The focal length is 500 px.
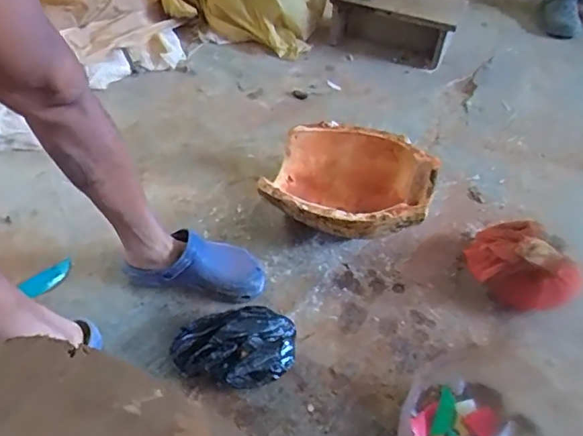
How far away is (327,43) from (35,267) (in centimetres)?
107.4

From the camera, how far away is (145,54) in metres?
1.451

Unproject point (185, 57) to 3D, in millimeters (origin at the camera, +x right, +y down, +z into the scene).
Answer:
(-315, -477, 1485)

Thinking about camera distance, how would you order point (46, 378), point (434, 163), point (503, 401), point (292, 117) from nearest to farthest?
point (46, 378) < point (503, 401) < point (434, 163) < point (292, 117)

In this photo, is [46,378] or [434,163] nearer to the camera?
[46,378]

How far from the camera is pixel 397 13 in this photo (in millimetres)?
1445

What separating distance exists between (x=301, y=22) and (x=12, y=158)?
0.890m

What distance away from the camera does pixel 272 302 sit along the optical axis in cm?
93.7

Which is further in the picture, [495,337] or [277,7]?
[277,7]

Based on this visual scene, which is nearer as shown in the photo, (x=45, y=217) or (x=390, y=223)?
(x=390, y=223)

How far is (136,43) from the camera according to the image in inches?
57.21

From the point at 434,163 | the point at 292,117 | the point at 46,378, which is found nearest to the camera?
the point at 46,378

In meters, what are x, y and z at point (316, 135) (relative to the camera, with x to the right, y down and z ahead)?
(0.057, -0.188, 1.129)

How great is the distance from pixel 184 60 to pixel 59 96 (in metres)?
0.936

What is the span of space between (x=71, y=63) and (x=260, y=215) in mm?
574

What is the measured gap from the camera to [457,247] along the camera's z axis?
39.24 inches

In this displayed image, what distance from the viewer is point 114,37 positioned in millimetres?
1452

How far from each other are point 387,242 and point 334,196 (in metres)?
0.159

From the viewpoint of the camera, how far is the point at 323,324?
2.976ft

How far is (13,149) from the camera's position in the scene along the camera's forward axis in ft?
3.938

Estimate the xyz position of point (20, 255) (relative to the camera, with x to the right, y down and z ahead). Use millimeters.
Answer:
(-551, 77, 1027)

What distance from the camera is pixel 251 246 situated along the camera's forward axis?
102.2 cm

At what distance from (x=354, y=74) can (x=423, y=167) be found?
55.0 cm
